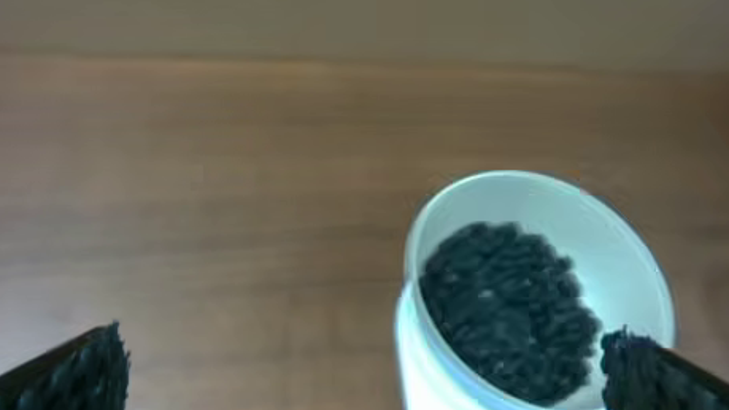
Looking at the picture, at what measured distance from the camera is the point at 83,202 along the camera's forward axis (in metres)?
0.444

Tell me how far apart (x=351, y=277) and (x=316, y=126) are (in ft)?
0.568

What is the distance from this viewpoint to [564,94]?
596mm

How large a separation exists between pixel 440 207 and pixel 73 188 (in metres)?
0.319

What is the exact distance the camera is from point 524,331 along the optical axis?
0.359 meters

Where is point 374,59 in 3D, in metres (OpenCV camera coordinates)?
(0.011, -0.166, 0.581)

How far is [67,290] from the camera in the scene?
39.7 cm

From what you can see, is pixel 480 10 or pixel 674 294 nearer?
pixel 674 294

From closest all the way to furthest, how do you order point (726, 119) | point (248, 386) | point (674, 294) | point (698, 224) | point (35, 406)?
point (35, 406)
point (248, 386)
point (674, 294)
point (698, 224)
point (726, 119)

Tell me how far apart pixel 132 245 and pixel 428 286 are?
242 mm

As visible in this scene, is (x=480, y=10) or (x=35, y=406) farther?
(x=480, y=10)

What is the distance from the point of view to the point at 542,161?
52.7cm

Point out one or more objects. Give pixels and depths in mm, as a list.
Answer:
- bowl (636, 255): 349 mm

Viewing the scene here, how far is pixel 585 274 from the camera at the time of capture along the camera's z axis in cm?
38.7

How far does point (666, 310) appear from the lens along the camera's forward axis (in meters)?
0.322

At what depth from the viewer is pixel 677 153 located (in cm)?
55.7

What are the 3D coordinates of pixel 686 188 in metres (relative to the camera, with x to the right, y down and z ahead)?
(0.338, -0.017, 0.527)

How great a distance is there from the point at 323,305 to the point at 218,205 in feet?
0.431
